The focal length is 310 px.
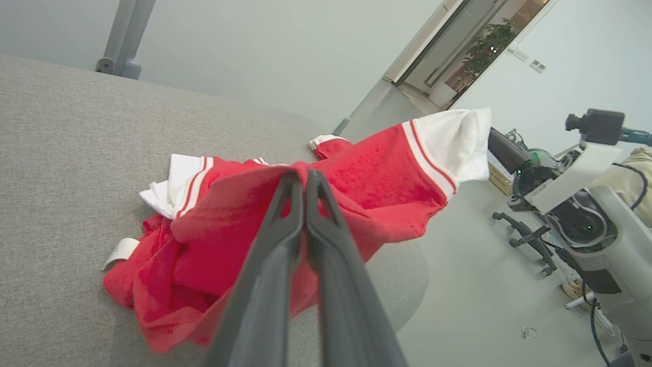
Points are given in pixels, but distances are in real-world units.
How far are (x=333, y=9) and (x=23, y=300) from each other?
3.334 feet

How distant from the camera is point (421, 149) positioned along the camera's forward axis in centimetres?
34.1

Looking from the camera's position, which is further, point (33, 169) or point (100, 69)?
point (100, 69)

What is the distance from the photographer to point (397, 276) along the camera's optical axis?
55.9 centimetres

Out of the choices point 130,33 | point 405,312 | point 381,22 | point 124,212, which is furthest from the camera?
point 381,22

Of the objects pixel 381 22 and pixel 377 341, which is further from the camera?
pixel 381 22

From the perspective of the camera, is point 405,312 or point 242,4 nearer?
point 405,312

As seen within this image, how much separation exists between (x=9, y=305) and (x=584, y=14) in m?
4.499

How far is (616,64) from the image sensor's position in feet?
10.178

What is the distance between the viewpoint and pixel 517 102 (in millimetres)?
3498

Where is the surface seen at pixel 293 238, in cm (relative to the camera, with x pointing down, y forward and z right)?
(1.4, 7.8, -0.8)

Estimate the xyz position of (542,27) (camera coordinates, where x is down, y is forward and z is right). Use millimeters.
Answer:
(-1637, 3275, 2267)

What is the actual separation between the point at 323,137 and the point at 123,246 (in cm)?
45.7

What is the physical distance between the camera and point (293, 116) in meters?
0.746

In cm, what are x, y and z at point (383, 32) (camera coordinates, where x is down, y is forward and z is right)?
(-57.2, 115.8, 22.0)

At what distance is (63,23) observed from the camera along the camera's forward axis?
1.831ft

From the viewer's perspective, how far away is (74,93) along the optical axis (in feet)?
1.164

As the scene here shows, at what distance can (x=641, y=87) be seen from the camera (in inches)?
123.04

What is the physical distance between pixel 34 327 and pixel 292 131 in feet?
1.760

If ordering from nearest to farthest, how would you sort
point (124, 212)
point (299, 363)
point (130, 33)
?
1. point (124, 212)
2. point (299, 363)
3. point (130, 33)

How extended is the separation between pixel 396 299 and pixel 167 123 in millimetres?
446

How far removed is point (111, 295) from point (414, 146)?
0.319m

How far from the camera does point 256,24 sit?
84.0 centimetres
